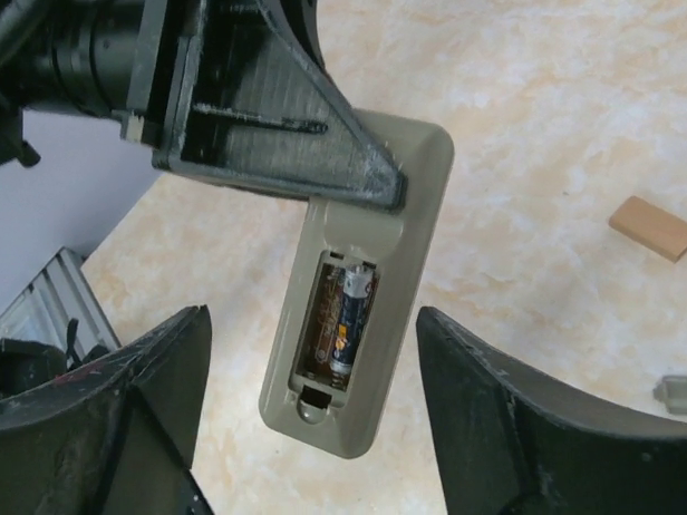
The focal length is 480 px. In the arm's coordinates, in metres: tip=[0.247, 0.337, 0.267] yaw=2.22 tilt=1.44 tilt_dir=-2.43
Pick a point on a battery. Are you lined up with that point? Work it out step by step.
Battery: at (357, 274)
Going straight down, the gripper lands at: (357, 354)
Offset right in the image ≈ 0.008 m
Offset up in the image ≈ 0.023 m
Image right, in the arm's axes = (cos(yaw), sin(yaw)) = (cos(2.22), sin(2.22)) = (-0.605, 0.797)
Image up, in the arm's axes = (-sin(yaw), cos(yaw)) = (-0.797, -0.605)
Move = offset right * image right + offset up * image up = 0.008 * (-0.605, 0.797) + 0.023 * (-0.797, -0.605) = (-0.023, -0.008) m
Target = tip + move = (0.247, 0.337) + (-0.023, -0.008) = (0.224, 0.329) m
Distance to move = sqrt((-0.023)^2 + (-0.008)^2) = 0.024 m
Lined up (within 0.02 m)? 0.024 >= 0.02, so no
